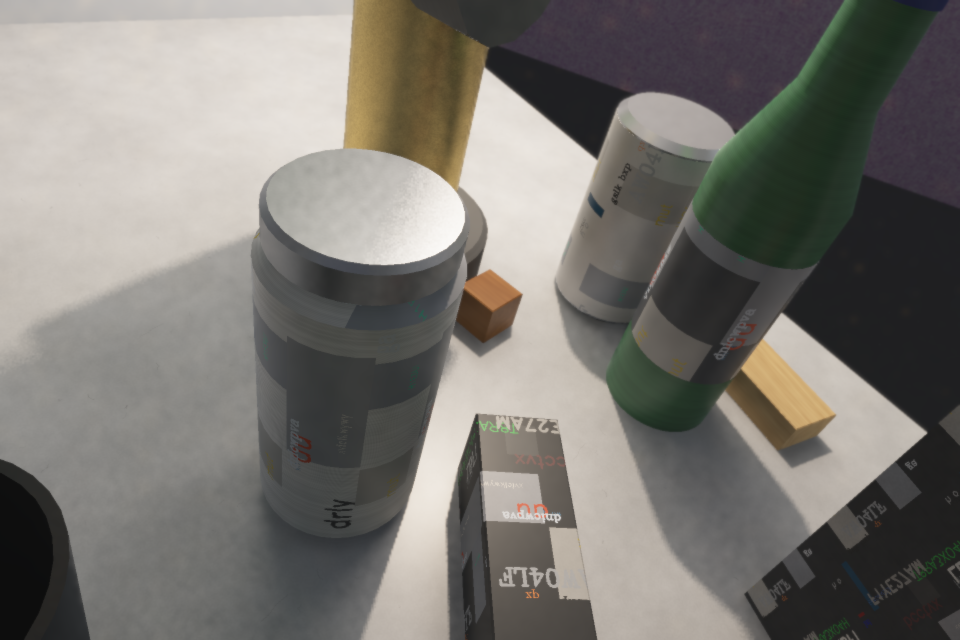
In this image, the depth of the can at (636, 201) is roughly 341 mm.
The camera's distance to the block at (488, 305) comes out to 352 mm.
The nearer to the camera, of the jar at (351, 331) and point (847, 206), is the jar at (351, 331).
Judging by eye, point (449, 276) is 191 mm from the camera.
When point (374, 228) and point (645, 198) are compared by distance to the camera, the closer is point (374, 228).
